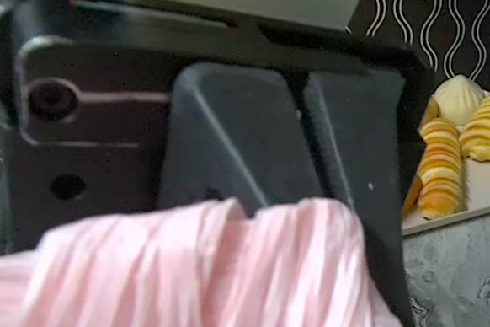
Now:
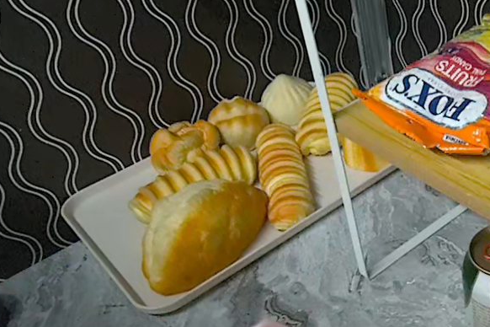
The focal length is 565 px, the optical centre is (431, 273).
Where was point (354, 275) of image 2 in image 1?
[486, 283]
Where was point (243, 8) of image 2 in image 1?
[447, 3]
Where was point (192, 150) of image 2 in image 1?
hidden
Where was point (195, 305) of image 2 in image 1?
hidden
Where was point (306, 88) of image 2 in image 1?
[481, 95]
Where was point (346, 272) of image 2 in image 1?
[479, 278]
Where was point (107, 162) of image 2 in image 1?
hidden
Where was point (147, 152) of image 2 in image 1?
hidden
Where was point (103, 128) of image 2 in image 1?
hidden
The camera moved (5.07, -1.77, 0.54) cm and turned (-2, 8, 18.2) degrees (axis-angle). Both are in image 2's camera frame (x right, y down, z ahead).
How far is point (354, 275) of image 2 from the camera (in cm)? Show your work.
Same point in image 1: (486, 283)
Lens distortion: small
Corrected for the turn = (486, 283) rotated by (2, -8, -18.2) degrees = (406, 258)
Shift in x = 406 − 354 = 52 px
Pixels from centre = 406 − 431 = -25 px
Depth = (focal length × move right − pixels from centre × move ahead) / shift = (565 × 5.07 − (-25) × 0.54) / 52 = (2864.55 − (-13.5)) / 52 = 2878.05 / 52 = 55.3 cm
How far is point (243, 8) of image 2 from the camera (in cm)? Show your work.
Same point in image 1: (447, 3)
Lens distortion: small, but non-square pixels can throw off triangulation
Depth by eye ≈ 73.6 cm
